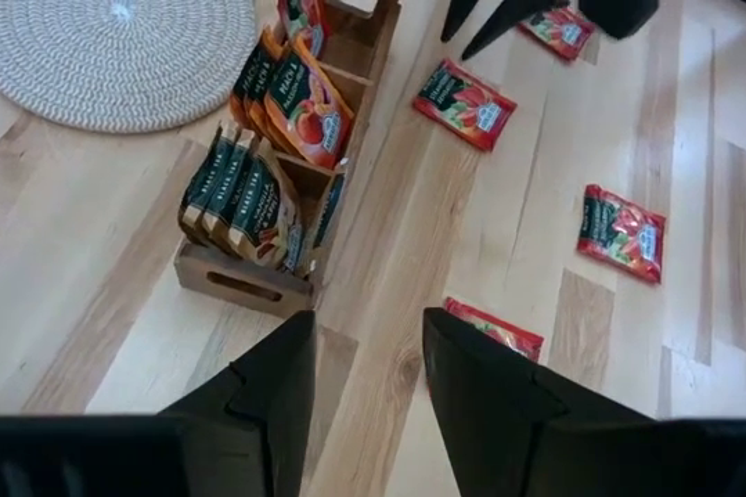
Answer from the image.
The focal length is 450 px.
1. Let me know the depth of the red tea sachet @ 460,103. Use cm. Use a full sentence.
The distance between the lens and the red tea sachet @ 460,103 is 37.2 centimeters.
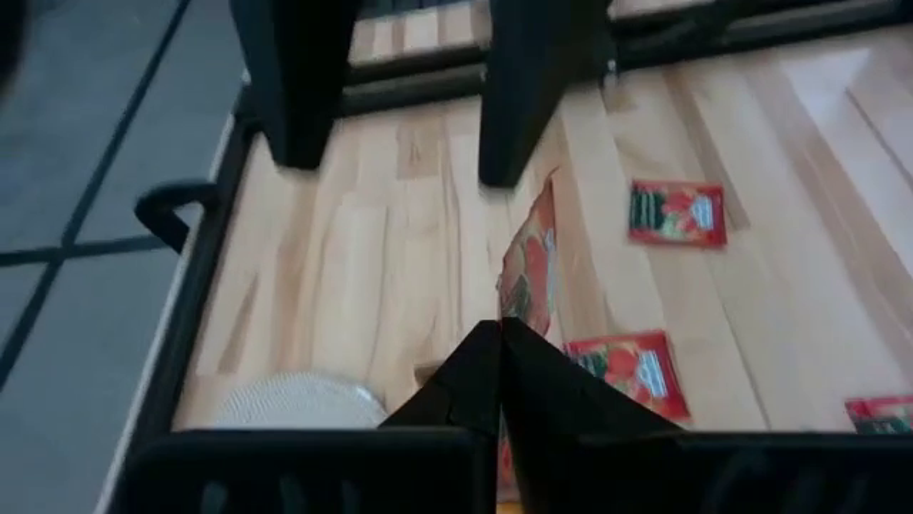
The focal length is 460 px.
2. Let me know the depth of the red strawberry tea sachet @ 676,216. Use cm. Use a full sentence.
The distance between the lens and the red strawberry tea sachet @ 676,216 is 39.0 centimeters.
